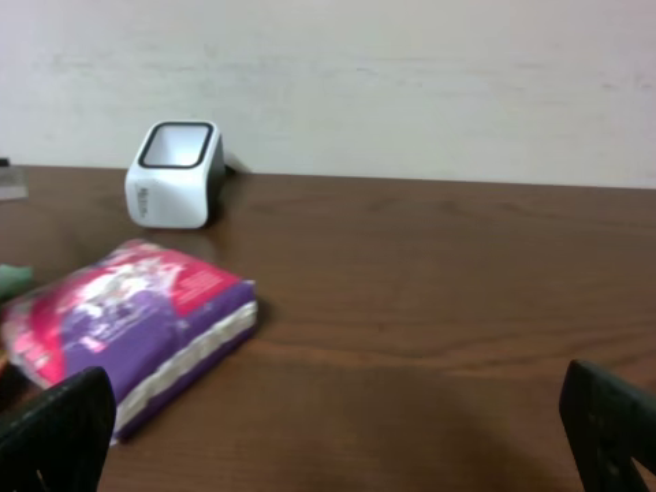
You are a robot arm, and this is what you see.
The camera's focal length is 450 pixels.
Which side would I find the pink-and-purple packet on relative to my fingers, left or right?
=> left
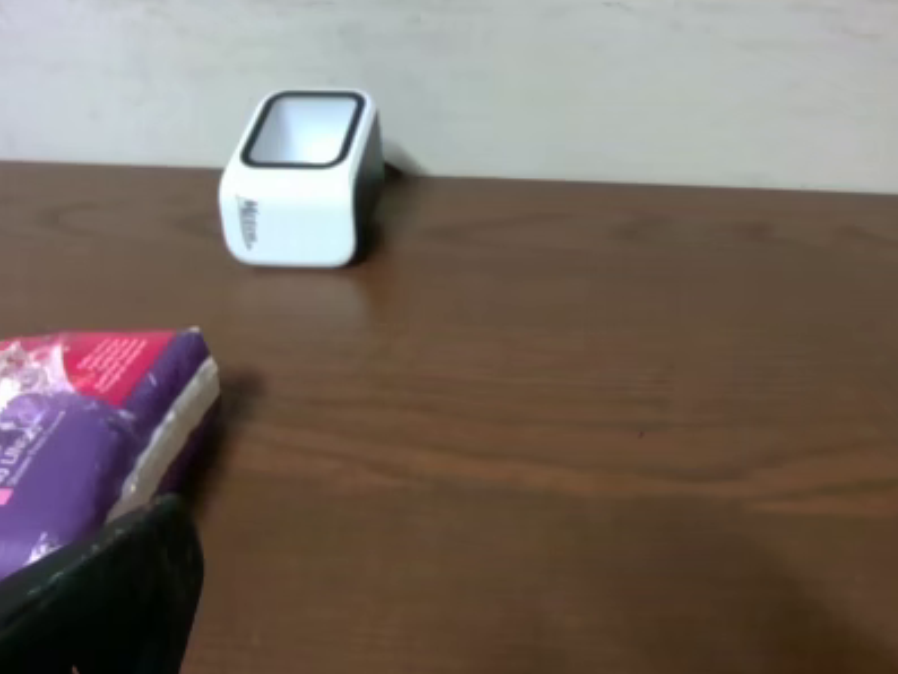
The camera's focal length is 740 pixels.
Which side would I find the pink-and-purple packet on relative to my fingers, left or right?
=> left
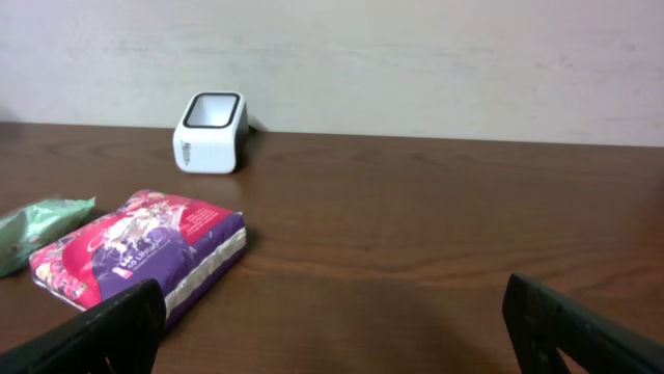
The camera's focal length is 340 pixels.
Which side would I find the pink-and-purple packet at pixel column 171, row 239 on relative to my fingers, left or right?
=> left
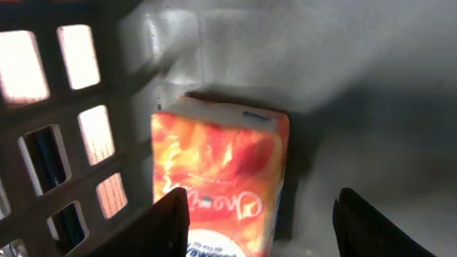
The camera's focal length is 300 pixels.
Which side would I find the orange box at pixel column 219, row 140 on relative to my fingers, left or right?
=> left
